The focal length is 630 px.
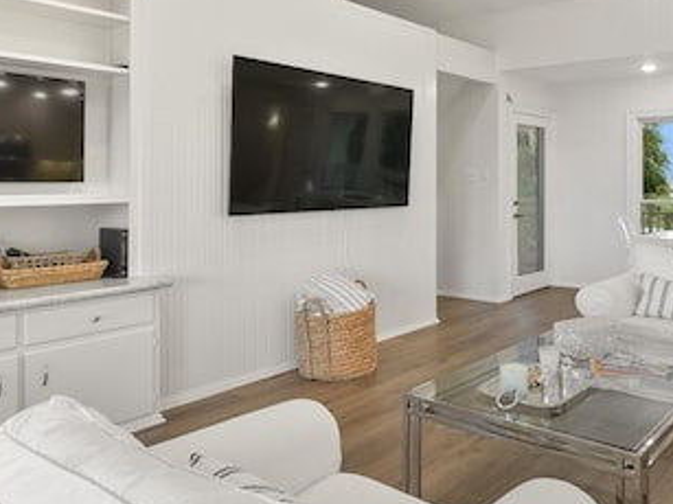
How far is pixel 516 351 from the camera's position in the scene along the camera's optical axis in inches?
110

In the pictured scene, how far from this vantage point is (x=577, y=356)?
266 cm

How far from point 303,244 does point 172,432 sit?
4.67ft

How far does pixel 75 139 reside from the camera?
11.5ft

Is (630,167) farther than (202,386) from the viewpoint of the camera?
Yes

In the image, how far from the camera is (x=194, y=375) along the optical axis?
3917mm

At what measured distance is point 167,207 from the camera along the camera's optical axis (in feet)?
12.1

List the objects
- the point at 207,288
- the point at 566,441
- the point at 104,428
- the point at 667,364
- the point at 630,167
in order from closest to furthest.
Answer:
the point at 104,428 < the point at 566,441 < the point at 667,364 < the point at 207,288 < the point at 630,167

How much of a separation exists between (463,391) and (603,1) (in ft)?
14.6

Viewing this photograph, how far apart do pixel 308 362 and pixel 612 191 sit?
4140 mm

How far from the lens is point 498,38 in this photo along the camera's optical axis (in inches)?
238

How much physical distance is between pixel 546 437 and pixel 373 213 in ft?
9.91

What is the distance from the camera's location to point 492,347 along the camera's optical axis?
467 centimetres

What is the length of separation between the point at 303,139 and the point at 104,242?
1270 millimetres

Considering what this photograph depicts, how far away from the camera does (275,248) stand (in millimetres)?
4216

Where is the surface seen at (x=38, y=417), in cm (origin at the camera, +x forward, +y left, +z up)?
(133, 52, -29)

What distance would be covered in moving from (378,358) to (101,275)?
72.6 inches

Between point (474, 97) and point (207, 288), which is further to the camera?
point (474, 97)

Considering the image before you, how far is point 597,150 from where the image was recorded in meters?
6.54

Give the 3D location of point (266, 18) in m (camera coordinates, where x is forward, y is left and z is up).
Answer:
(3.97, 0.42, 1.48)

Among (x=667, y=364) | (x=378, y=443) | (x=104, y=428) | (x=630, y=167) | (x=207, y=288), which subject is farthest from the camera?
(x=630, y=167)

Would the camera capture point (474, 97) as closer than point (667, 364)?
No

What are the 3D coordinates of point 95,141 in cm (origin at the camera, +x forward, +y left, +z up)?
(368, 125, 62)
